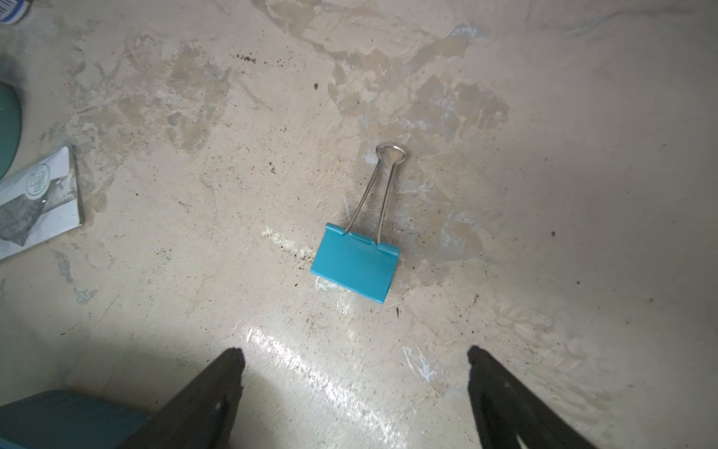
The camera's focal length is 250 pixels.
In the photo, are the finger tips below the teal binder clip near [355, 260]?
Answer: yes
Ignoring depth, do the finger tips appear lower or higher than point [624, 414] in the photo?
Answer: higher
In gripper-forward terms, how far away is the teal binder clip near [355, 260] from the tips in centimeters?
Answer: 7.1 centimetres
